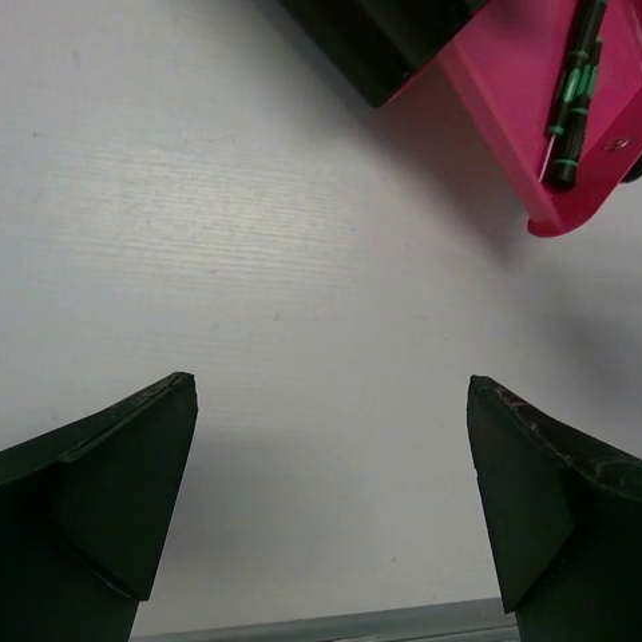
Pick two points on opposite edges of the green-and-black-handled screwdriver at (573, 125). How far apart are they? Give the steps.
Actual size ≈ 9.0 cm
Edge pixels: (559, 188), (591, 48)
Size in the image = √((591 − 559)² + (188 − 48)²) = 144 px
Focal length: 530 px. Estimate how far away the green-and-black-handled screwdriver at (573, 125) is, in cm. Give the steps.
Distance from the camera = focal length × actual size ÷ size in the image = 530 × 9.0 ÷ 144 = 33.1 cm
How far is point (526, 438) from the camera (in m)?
0.099
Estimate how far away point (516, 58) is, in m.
0.320
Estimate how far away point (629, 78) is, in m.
0.366
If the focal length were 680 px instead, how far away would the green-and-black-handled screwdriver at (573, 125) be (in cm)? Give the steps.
Distance from the camera = focal length × actual size ÷ size in the image = 680 × 9.0 ÷ 144 = 42.5 cm
